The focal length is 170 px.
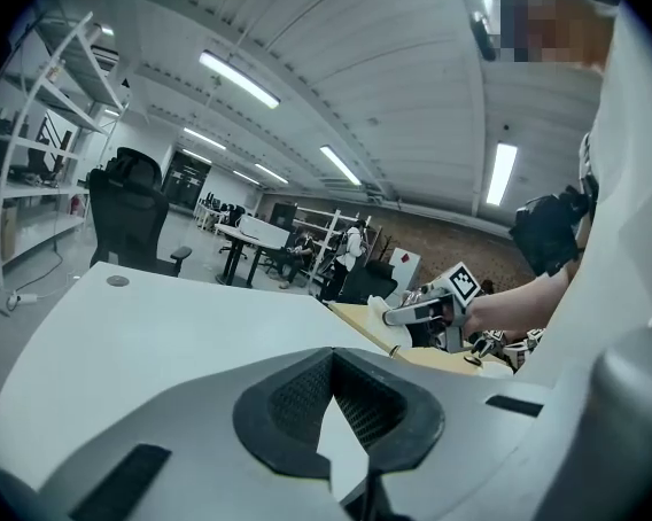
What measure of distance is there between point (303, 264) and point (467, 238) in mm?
3411

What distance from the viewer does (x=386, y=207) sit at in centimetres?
407.3

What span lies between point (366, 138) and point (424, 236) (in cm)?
235.3

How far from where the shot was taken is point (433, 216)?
324.0cm

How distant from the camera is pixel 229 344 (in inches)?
11.67

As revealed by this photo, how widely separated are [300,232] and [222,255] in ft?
5.74

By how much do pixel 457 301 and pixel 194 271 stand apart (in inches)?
113.56

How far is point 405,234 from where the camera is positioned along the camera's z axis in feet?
12.37

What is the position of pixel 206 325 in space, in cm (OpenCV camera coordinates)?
(-25.6, 13.6, 31.5)

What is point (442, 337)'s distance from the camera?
0.851ft

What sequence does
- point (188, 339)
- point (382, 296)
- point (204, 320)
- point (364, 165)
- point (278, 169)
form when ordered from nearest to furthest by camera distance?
point (188, 339), point (204, 320), point (382, 296), point (364, 165), point (278, 169)

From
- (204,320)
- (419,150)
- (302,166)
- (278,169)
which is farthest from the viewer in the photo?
(278,169)

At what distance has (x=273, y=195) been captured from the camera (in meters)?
5.47

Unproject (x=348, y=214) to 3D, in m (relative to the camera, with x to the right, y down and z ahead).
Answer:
(0.629, -1.318, 4.799)

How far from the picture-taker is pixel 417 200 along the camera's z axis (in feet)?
12.30

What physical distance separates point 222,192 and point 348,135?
15.515 feet

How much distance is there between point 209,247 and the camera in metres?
3.56

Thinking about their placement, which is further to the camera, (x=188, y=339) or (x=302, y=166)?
(x=302, y=166)

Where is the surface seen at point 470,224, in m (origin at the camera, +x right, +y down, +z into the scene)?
(2.792, -0.723, 2.768)

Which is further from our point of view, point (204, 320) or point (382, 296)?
point (382, 296)

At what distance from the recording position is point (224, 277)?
2.37 m

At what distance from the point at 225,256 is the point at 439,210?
4498 millimetres
